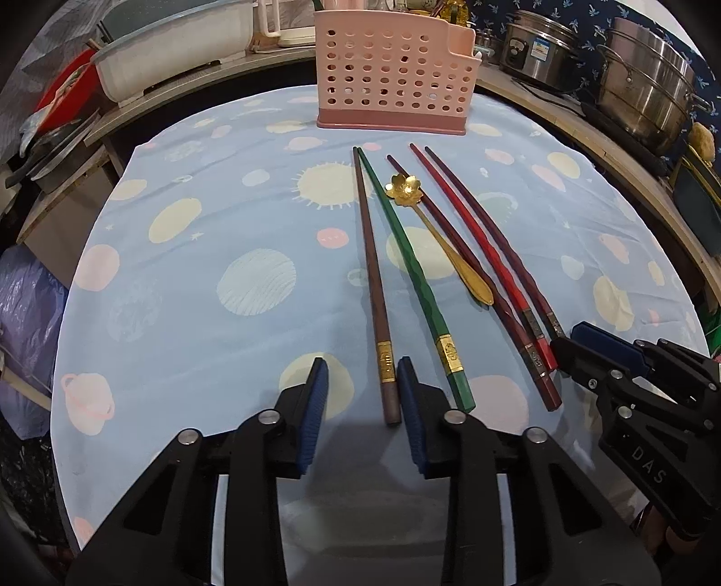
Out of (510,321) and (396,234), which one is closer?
(510,321)

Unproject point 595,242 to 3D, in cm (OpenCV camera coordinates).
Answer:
(22.2, -4.7, 19.1)

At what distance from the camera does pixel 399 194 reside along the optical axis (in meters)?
0.19

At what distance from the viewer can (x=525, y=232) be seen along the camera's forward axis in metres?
0.19

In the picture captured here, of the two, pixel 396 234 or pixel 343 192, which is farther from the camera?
pixel 343 192

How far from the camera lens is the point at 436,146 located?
260 millimetres

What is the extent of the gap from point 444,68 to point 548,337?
0.930ft

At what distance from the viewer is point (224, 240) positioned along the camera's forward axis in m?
0.17

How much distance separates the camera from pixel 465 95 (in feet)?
0.82

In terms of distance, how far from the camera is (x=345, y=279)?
6.17 inches

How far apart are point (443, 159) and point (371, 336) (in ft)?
0.66

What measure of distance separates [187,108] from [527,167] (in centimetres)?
63.1

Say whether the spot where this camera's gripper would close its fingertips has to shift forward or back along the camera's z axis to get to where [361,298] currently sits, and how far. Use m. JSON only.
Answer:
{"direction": "forward", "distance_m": 0.019}

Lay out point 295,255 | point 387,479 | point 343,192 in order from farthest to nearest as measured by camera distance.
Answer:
point 343,192 > point 295,255 > point 387,479

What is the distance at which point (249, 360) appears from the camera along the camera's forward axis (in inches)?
5.00

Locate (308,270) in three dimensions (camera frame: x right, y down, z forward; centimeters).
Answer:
(-3.0, -1.3, 15.9)

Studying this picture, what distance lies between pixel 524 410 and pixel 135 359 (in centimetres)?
21.7

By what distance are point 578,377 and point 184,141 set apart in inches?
18.17

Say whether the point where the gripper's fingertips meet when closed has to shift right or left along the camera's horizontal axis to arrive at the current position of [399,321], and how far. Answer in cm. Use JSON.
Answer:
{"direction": "right", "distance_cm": 2.0}

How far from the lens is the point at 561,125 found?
34.9 cm

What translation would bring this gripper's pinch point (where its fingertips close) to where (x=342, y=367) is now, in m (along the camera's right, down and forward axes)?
(-0.009, 0.000, -0.003)

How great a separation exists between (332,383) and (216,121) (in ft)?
1.31

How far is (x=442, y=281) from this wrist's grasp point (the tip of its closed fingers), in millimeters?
69

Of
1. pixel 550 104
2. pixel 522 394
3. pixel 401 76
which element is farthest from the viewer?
pixel 550 104

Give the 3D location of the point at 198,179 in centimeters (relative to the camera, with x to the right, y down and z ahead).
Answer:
(-15.7, -10.9, 21.8)

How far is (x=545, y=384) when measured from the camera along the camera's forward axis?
0.386 feet
